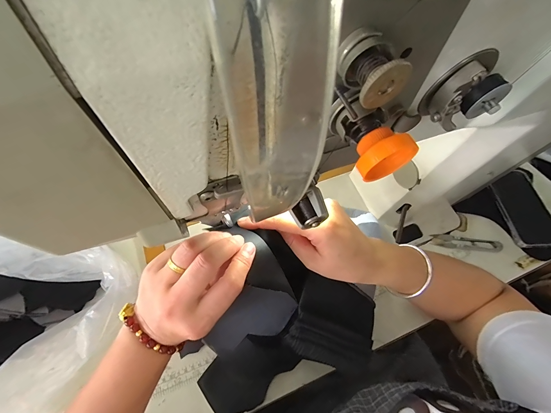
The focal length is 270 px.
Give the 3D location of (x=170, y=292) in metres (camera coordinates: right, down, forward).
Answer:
(-0.079, 0.066, 0.202)

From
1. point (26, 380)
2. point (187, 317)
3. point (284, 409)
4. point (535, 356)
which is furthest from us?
point (284, 409)

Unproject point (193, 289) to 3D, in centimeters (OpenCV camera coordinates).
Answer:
(-6.1, 6.3, 20.0)

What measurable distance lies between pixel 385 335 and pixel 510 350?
0.155 metres

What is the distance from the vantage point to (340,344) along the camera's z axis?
12.05 inches

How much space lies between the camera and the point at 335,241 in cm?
24.6

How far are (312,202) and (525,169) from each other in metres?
0.648

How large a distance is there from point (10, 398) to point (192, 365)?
20.3cm

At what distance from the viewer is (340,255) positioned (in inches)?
9.78

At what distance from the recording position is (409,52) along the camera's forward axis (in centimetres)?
10.0

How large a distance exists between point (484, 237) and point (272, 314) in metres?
0.444

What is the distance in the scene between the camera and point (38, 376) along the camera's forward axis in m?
0.331

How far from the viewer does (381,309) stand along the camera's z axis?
0.401 m

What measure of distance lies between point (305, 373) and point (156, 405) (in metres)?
0.201

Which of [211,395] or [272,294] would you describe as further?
[211,395]

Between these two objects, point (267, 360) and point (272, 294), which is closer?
point (272, 294)

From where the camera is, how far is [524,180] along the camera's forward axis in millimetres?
526

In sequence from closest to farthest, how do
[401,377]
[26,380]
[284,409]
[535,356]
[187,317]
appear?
[187,317]
[535,356]
[26,380]
[284,409]
[401,377]

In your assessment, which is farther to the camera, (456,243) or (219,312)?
(456,243)

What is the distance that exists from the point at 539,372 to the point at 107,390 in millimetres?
383

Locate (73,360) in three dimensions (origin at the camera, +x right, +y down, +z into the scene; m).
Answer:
(-0.252, 0.193, 0.332)

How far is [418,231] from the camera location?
488mm

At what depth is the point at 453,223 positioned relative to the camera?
48.6 centimetres
